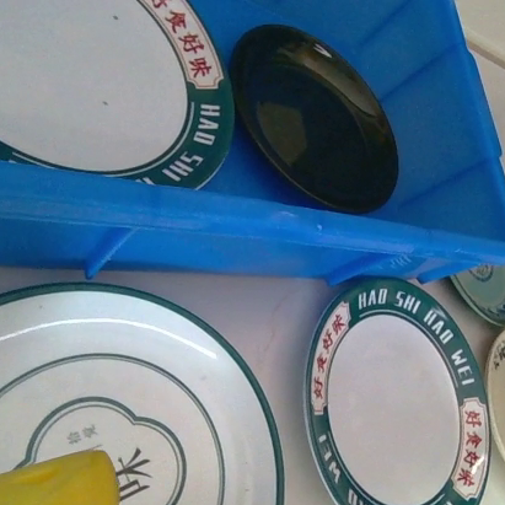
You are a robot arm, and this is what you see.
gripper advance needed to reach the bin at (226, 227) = 10.3 cm
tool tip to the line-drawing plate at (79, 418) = 15.6 cm
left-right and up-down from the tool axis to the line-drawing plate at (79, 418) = left: 10.4 cm, then down: 6.8 cm
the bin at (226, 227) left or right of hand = left
